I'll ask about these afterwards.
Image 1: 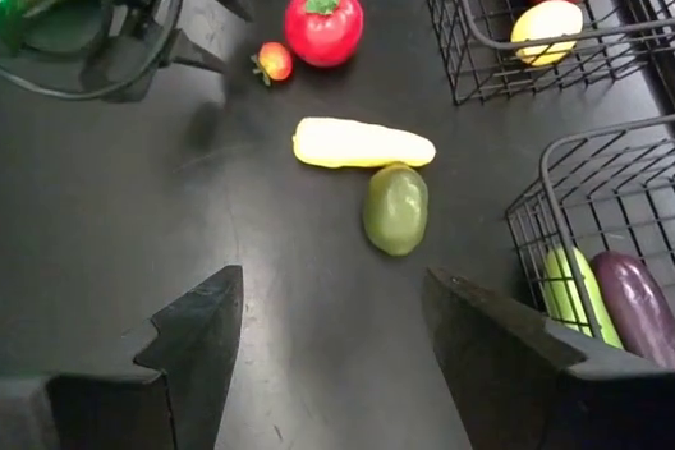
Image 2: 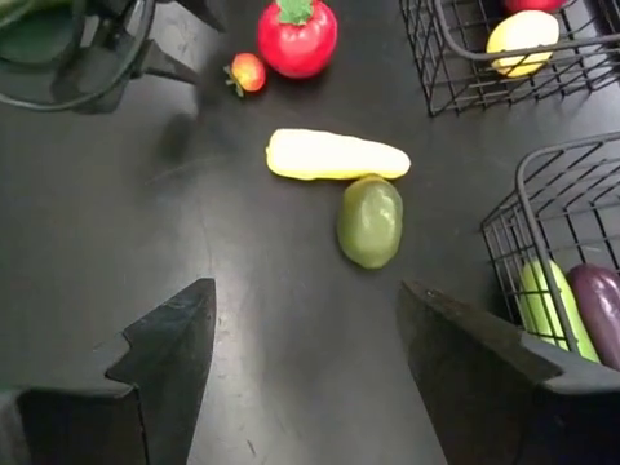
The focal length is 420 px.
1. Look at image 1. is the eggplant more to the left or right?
right
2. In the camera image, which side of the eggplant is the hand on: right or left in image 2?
left
